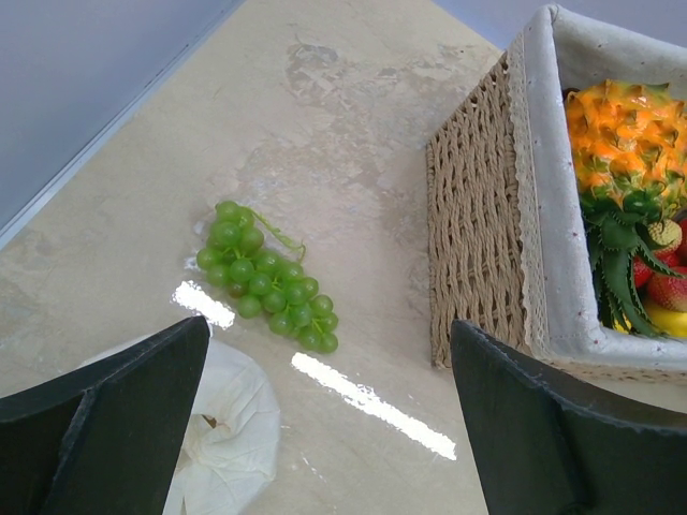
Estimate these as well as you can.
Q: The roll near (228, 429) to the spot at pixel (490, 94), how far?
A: 32.2 centimetres
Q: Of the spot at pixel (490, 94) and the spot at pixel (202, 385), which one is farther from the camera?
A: The spot at pixel (490, 94)
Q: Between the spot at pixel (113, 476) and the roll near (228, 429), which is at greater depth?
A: The roll near (228, 429)
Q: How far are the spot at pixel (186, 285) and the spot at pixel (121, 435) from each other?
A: 27.0 centimetres
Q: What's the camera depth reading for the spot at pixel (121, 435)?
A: 9.2 centimetres
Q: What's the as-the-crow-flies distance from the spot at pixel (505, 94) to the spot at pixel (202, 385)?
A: 30.3 centimetres
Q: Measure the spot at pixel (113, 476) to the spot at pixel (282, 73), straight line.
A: 42.3 centimetres
